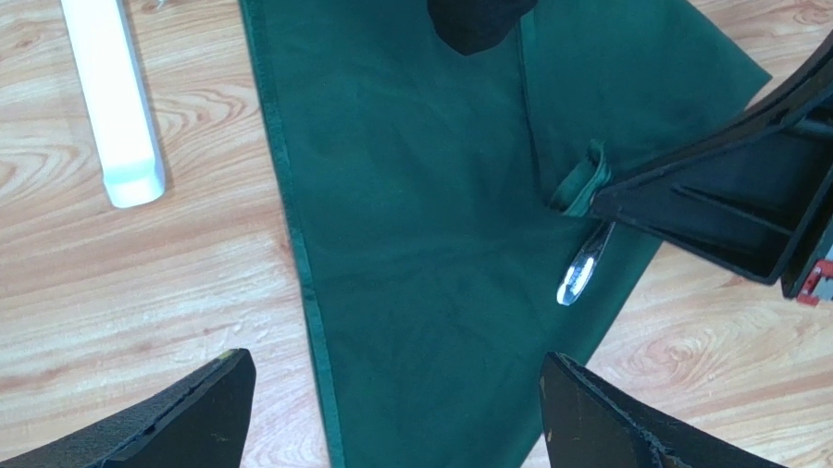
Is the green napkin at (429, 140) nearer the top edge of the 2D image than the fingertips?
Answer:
Yes
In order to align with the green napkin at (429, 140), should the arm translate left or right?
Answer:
Right
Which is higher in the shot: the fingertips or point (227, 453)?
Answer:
The fingertips
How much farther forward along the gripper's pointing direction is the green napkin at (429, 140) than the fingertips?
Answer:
0.228m
